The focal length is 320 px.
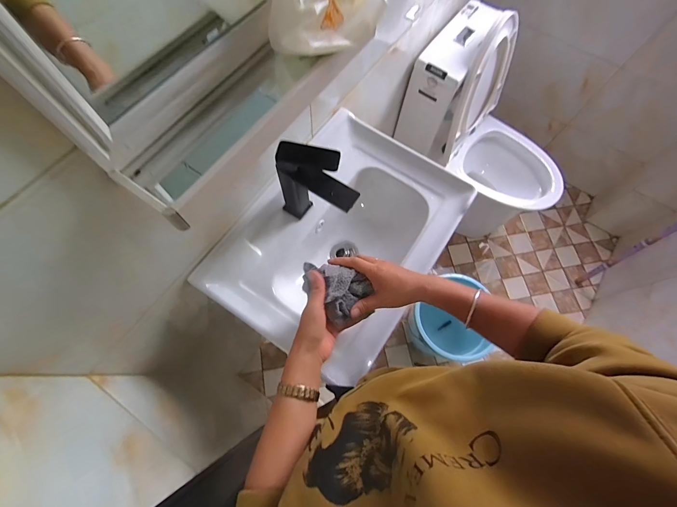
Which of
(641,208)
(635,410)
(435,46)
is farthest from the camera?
(641,208)

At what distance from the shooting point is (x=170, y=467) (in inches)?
16.99

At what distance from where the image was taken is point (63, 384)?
447mm

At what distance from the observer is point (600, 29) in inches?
45.43

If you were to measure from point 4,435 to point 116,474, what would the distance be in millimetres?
115

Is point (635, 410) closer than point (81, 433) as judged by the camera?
Yes

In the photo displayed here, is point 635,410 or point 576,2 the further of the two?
point 576,2

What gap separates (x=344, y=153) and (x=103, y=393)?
62.4 centimetres

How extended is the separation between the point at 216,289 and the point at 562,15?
1.566 m

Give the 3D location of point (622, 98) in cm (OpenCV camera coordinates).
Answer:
(111.9, -61.0, 125.4)

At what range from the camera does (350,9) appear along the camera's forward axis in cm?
39.4

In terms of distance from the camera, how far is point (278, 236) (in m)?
0.659

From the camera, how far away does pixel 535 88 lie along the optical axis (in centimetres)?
146.2

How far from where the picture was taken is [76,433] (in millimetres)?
374

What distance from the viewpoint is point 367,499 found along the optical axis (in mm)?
244

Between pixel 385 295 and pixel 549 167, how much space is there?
46.20 inches

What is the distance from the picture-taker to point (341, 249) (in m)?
0.762

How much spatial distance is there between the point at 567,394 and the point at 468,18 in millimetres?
1226

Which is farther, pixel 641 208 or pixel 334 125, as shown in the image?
pixel 641 208

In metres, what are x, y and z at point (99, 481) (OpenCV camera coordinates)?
(-0.247, 0.235, 0.328)

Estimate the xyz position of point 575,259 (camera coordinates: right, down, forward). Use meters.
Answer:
(1.149, 0.027, 1.544)

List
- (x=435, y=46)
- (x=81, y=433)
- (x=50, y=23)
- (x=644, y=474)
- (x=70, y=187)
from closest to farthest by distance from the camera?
1. (x=644, y=474)
2. (x=70, y=187)
3. (x=81, y=433)
4. (x=50, y=23)
5. (x=435, y=46)

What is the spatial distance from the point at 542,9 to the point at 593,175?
81.9cm
